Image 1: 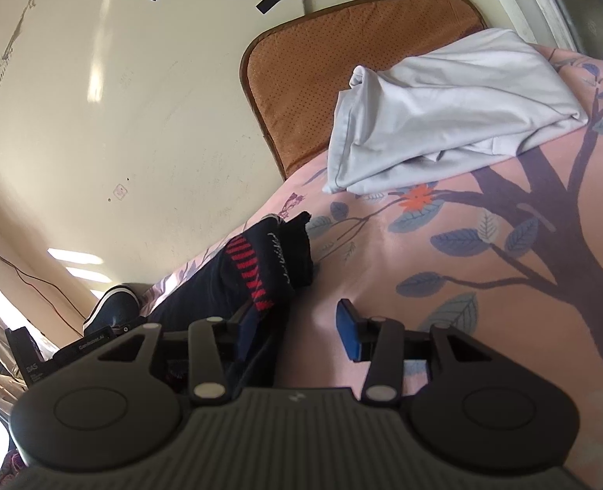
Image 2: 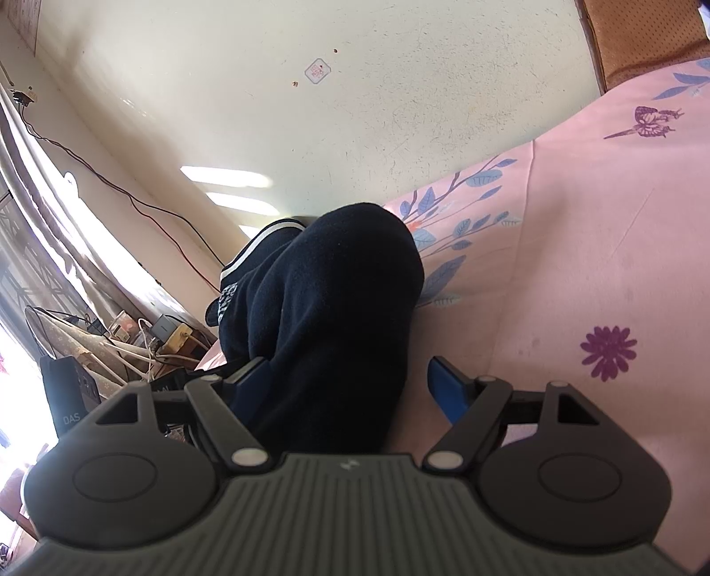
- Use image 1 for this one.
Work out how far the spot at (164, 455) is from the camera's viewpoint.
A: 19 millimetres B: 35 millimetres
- B
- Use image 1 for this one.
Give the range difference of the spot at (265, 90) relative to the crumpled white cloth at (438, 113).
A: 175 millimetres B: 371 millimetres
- A
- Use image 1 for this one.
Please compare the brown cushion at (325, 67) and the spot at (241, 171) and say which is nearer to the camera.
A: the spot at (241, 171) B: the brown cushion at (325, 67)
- B
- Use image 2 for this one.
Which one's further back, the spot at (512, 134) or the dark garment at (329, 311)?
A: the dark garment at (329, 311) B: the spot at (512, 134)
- B
